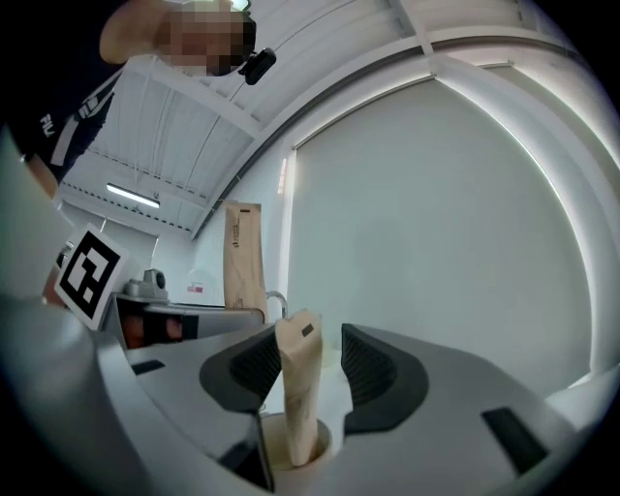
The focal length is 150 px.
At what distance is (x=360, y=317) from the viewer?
61.5cm

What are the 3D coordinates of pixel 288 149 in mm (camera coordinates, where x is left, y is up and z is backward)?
(248, 1055, -1367)

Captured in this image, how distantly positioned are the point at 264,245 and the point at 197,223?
11.369 feet

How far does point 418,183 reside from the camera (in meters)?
0.59

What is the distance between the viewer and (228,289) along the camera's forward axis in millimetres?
143

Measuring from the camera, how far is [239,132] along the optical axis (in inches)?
57.65

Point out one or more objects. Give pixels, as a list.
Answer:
- tan packaged toothbrush (298, 388)
- cup (276, 454)

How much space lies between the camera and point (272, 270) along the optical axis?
35.48 inches

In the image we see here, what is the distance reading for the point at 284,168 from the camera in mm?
1239

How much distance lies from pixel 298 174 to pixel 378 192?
0.80 metres

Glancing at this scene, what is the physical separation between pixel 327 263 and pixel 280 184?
0.78 metres

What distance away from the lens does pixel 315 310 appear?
2.535ft

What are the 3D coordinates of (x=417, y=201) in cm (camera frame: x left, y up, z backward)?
(-49.7, 22.3, -58.6)

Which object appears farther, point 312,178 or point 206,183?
point 206,183

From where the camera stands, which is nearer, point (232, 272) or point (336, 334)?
point (232, 272)

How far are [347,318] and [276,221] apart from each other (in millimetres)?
775

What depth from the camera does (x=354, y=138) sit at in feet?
3.12

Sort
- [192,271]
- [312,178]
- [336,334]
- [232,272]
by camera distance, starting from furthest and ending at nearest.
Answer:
[192,271]
[312,178]
[336,334]
[232,272]
